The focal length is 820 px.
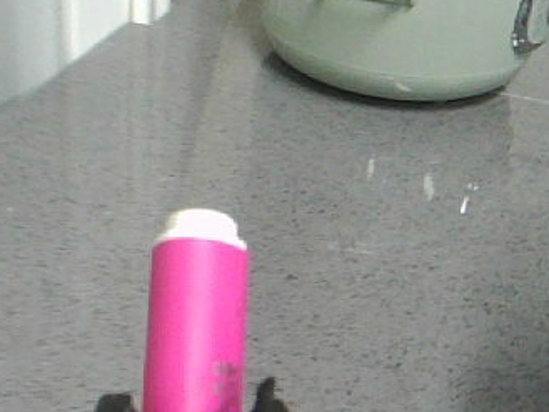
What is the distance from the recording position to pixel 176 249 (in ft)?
0.40

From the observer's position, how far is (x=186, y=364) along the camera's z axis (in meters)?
0.12

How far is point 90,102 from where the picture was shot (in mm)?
679

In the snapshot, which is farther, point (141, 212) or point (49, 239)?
point (141, 212)

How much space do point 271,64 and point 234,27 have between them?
0.09 metres

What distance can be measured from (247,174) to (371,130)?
13.3 cm

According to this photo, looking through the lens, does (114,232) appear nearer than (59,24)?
Yes

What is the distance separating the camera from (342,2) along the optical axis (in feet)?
2.21

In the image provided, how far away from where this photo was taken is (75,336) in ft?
1.44

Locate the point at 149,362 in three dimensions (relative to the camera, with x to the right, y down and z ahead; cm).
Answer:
(-1.8, 2.3, 12.0)

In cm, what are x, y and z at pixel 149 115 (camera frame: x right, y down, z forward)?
(-10.3, -7.4, 67.0)

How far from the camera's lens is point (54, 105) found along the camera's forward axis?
0.67 metres

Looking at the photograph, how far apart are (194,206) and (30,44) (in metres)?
0.24

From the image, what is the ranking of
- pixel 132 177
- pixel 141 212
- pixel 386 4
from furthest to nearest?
1. pixel 386 4
2. pixel 132 177
3. pixel 141 212

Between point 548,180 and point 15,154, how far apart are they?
39.9cm

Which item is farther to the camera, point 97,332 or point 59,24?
point 59,24

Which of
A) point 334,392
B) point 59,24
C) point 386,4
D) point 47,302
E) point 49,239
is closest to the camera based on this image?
point 334,392

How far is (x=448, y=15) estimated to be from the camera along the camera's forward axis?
664 mm

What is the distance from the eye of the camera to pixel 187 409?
0.376ft

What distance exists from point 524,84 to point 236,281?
72.5 cm

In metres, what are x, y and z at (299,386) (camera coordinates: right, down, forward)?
(0.013, 0.094, 0.428)

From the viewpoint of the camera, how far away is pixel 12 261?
48.8cm

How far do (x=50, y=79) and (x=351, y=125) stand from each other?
0.868 ft
